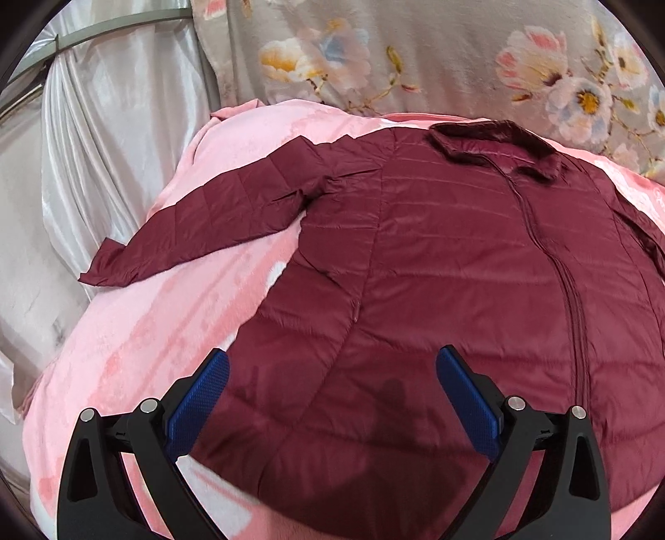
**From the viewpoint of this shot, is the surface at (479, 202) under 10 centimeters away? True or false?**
false

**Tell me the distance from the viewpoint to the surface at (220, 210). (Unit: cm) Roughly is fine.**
around 33 centimeters

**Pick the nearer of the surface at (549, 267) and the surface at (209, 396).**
the surface at (209, 396)

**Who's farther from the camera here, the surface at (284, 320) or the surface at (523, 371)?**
the surface at (284, 320)

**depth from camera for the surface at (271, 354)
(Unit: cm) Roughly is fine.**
around 17 centimeters

